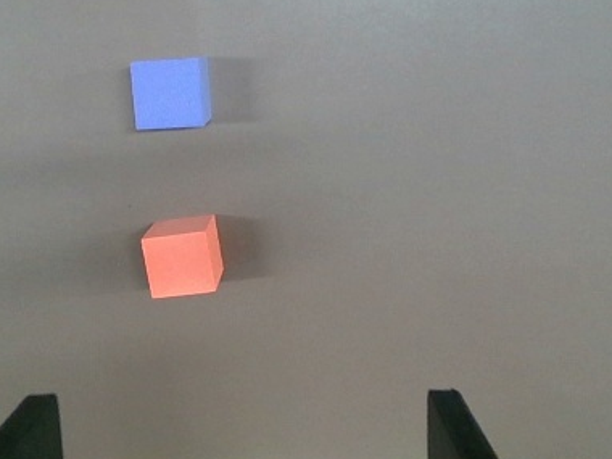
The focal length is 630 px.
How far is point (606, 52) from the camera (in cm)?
58.4
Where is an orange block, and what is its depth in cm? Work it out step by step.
Location: (179, 245)
Edge pixels: (145, 262), (219, 251)
Apparent span = sqrt((219 - 145)^2 + (262 - 251)^2) = 75 px
Actual span ≈ 6.8 cm
Depth = focal length * actual span / apparent span = 630 * 6.8 / 75 = 57.1 cm
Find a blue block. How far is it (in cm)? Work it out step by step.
Location: (169, 87)
Edge pixels: (132, 96), (209, 91)
Apparent span = sqrt((209 - 132)^2 + (96 - 91)^2) = 77 px
Actual span ≈ 6.8 cm
Depth = focal length * actual span / apparent span = 630 * 6.8 / 77 = 55.6 cm
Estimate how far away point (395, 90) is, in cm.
59.9
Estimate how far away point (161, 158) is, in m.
0.624
